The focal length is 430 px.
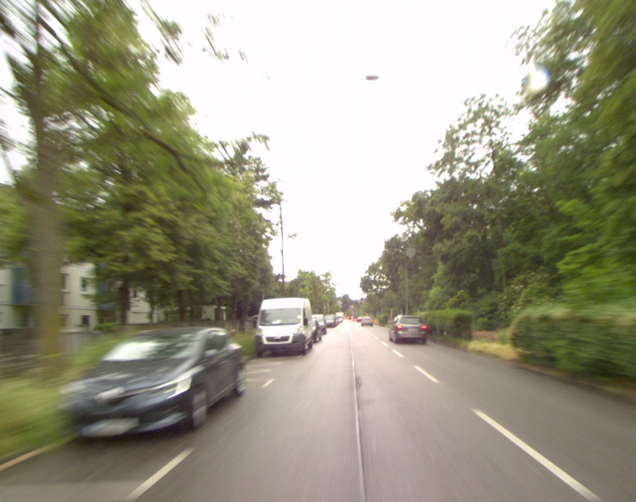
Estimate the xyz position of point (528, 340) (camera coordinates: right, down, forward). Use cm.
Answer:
(599, 250, 1149)

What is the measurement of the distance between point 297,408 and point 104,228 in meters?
11.2

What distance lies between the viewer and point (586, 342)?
8494 mm

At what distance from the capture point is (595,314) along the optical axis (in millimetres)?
8378

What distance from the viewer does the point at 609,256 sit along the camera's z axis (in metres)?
15.6

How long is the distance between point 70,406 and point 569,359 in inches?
384

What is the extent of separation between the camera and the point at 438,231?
3933 cm

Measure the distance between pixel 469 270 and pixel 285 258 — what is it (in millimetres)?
17657

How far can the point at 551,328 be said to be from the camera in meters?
10.1

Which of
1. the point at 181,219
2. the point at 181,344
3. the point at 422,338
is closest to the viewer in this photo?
the point at 181,344

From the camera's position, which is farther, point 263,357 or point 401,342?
point 401,342

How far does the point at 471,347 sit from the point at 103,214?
1475cm

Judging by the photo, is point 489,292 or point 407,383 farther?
point 489,292

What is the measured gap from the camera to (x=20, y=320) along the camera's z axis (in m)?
25.6

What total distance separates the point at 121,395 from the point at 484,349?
14.0m

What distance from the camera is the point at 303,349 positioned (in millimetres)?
17114

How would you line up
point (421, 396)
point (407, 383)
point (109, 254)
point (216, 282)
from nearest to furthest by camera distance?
1. point (421, 396)
2. point (407, 383)
3. point (109, 254)
4. point (216, 282)

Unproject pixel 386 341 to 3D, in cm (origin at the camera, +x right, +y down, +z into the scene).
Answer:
(404, 530, 2419)

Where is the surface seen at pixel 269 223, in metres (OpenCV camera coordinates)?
(-4.66, -2.52, 44.71)

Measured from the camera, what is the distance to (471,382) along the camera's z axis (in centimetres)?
958

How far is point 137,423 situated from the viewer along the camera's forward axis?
5192 millimetres

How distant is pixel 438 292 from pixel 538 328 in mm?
44471

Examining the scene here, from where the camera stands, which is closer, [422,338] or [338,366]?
[338,366]
